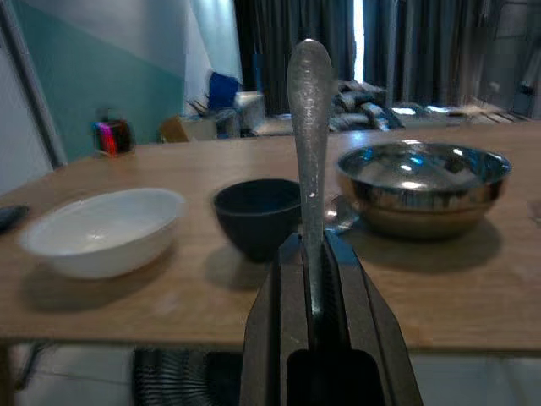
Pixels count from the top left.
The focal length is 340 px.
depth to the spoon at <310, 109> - 11 cm
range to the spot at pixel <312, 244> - 9 cm
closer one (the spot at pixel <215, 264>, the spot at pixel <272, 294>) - the spot at pixel <272, 294>
